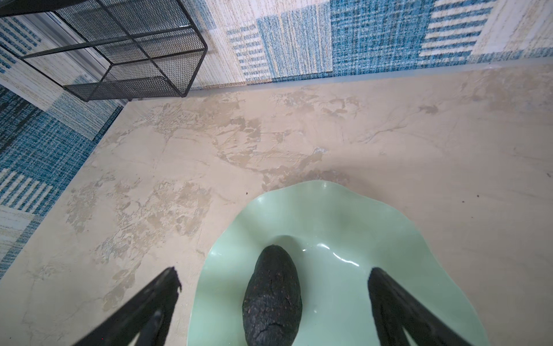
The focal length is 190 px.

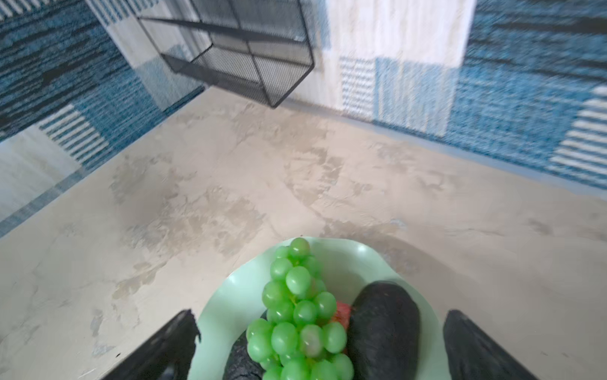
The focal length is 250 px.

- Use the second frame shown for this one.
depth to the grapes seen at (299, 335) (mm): 184
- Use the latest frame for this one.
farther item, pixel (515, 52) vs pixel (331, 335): pixel (515, 52)
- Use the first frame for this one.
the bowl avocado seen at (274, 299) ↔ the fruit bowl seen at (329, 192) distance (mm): 111
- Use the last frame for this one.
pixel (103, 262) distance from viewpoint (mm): 407
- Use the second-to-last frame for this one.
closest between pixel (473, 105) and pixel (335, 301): pixel (335, 301)
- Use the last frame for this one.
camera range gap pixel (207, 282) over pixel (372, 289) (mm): 138
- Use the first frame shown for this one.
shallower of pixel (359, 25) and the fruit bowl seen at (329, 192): fruit bowl seen at (329, 192)
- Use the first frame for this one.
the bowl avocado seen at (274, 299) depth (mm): 182
